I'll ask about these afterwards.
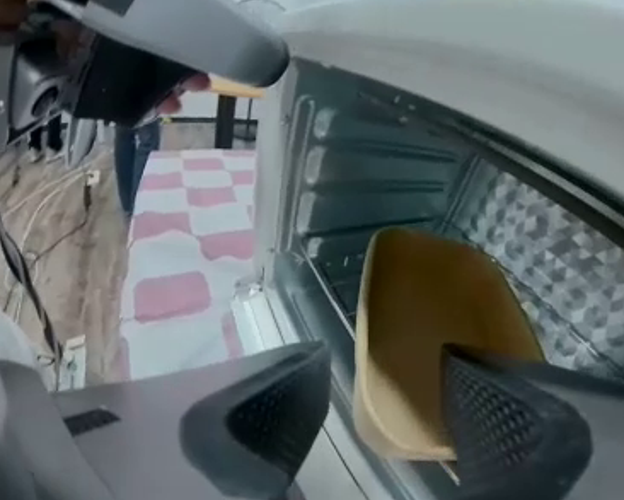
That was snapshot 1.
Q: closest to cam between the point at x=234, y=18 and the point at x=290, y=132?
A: The point at x=234, y=18
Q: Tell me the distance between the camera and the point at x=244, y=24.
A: 72 mm
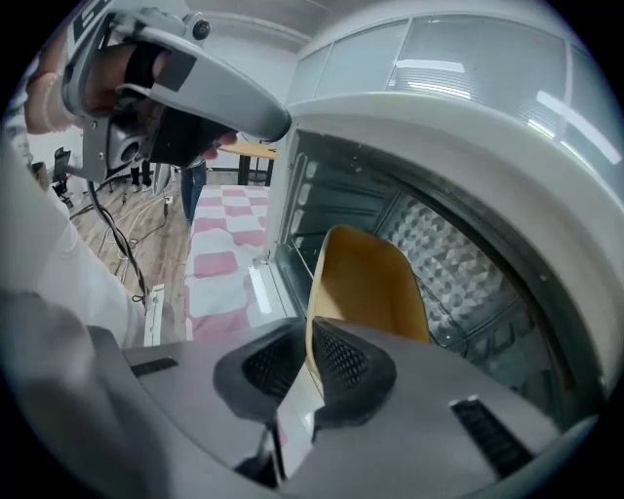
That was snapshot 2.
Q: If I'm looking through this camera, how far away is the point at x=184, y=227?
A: 1187 mm
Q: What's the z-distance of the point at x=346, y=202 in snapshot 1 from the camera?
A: 245 mm
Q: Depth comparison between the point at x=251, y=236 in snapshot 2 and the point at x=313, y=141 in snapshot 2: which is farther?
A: The point at x=251, y=236 in snapshot 2
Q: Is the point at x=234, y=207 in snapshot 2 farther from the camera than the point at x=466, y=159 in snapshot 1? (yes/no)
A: Yes
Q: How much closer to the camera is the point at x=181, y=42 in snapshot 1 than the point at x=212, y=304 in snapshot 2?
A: 123 mm
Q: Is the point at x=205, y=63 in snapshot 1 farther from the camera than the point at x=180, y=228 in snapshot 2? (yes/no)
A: No
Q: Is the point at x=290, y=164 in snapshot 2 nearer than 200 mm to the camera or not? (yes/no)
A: Yes
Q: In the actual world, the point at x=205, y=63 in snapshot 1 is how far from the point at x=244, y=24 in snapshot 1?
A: 19 mm
